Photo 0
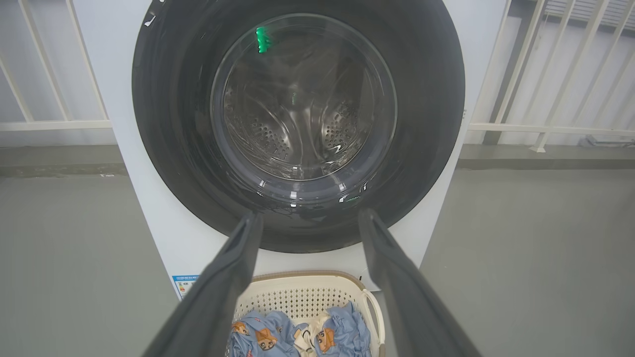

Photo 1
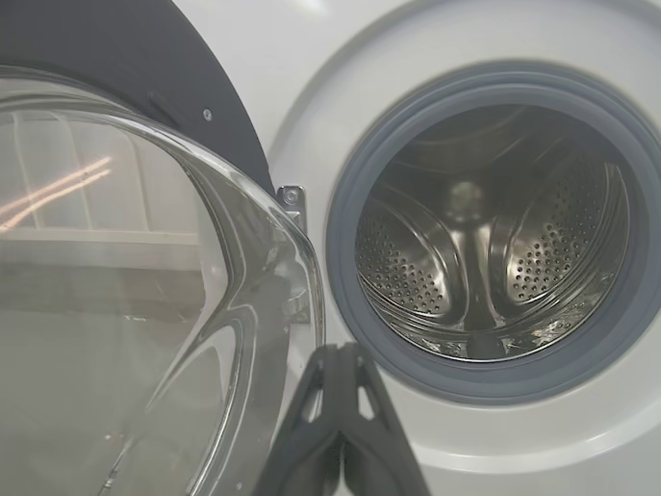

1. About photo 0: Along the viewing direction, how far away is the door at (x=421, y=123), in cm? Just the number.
38.1
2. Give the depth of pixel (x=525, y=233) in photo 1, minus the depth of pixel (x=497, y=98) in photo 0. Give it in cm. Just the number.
-81.3
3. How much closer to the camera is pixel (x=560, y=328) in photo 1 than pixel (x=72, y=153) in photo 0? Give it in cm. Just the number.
58.3
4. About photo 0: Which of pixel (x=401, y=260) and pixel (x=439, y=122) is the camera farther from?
pixel (x=439, y=122)
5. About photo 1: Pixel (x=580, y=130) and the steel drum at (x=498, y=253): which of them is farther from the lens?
steel drum at (x=498, y=253)
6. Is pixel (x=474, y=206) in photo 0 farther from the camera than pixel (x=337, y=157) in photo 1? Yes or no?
yes
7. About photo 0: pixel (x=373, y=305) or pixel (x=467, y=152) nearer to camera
pixel (x=373, y=305)
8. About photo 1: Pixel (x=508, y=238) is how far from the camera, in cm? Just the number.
47.1
